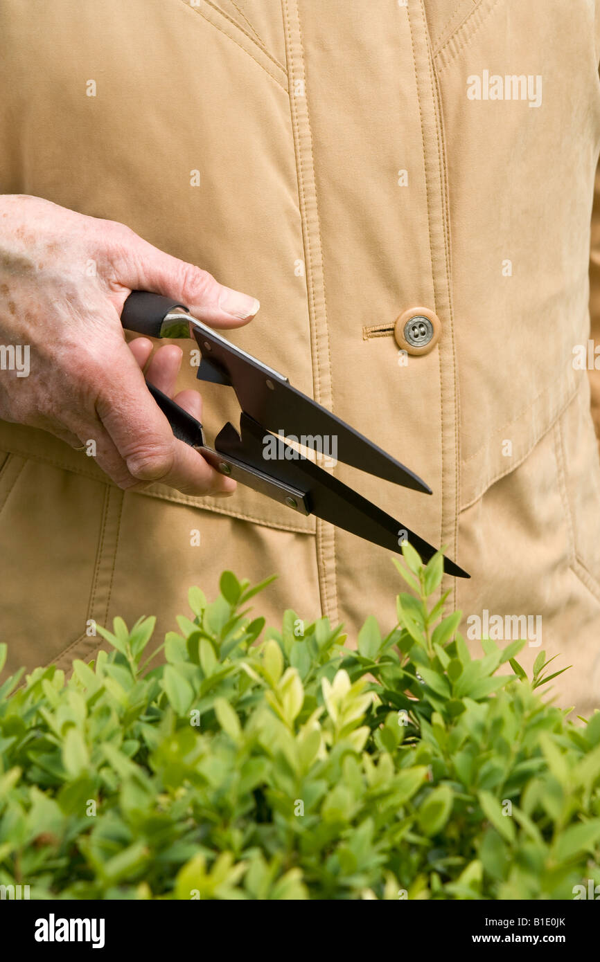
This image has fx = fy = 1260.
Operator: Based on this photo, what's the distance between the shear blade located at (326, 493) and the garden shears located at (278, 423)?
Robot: Approximately 0.042 meters.
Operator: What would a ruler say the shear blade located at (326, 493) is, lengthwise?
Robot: Approximately 0.140 meters.
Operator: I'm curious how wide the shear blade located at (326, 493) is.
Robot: Approximately 0.021 meters.
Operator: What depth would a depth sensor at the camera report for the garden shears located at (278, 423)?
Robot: Approximately 0.619 meters.
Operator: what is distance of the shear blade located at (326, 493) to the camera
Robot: Approximately 0.618 meters.
